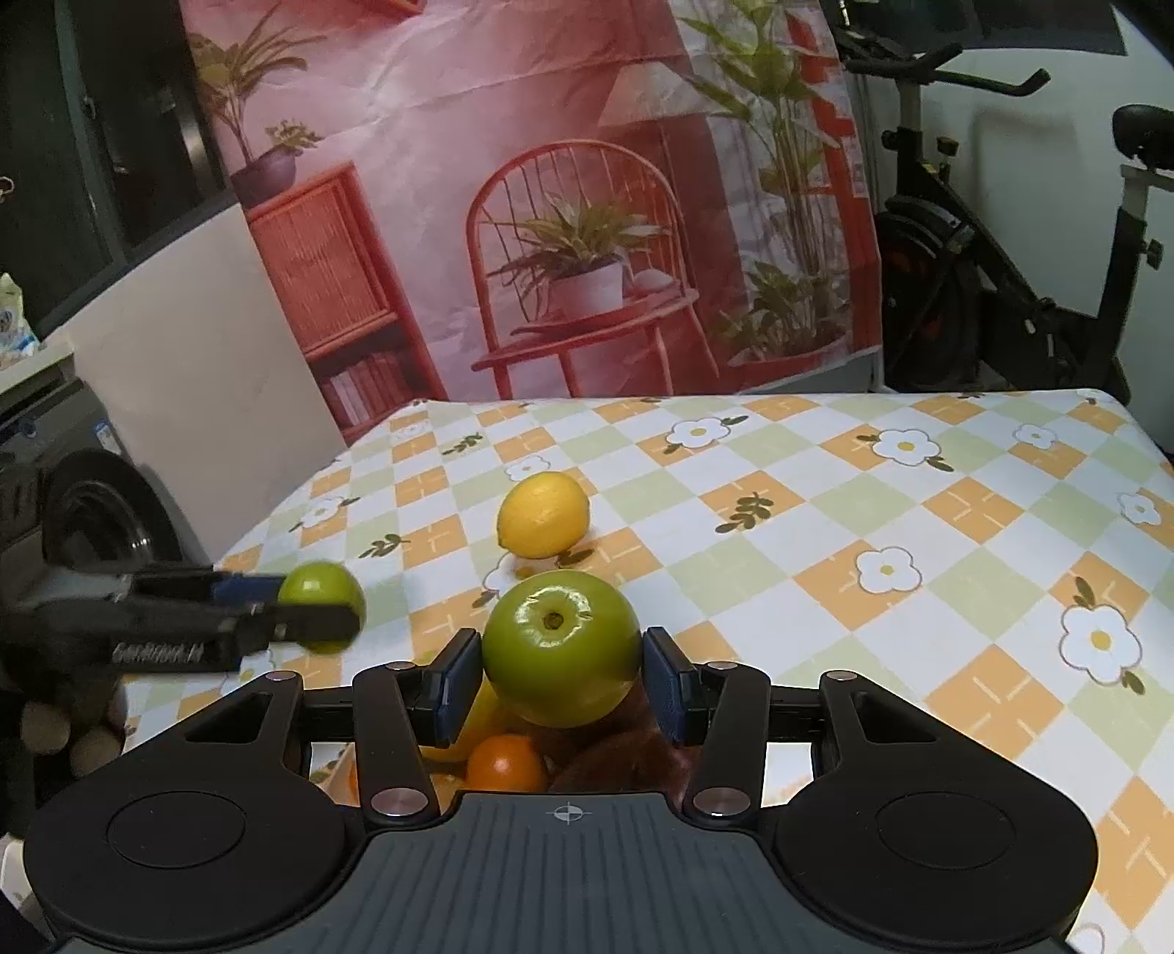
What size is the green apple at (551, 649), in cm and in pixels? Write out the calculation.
Real size ~ 3.9 cm
Endpoints: (483, 653), (640, 644)
Apparent size = sqrt((640 - 483)**2 + (653 - 644)**2) = 157 px
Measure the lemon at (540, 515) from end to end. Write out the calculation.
Real size ~ 6.0 cm
Endpoints: (497, 515), (589, 515)
Apparent size = 589 - 497 = 92 px
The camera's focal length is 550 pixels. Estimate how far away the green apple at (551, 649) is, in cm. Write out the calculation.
Distance = focal length * real size / apparent size = 550 * 3.9 / 157 = 13.7 cm
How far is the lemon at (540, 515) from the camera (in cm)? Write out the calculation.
Distance = focal length * real size / apparent size = 550 * 6.0 / 92 = 35.9 cm
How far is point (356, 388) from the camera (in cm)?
91.6
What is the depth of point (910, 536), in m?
0.283
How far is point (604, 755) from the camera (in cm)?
17.3
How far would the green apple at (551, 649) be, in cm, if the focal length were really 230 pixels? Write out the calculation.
Distance = focal length * real size / apparent size = 230 * 3.9 / 157 = 5.7 cm
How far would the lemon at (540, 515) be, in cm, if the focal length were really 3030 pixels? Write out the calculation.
Distance = focal length * real size / apparent size = 3030 * 6.0 / 92 = 197.6 cm
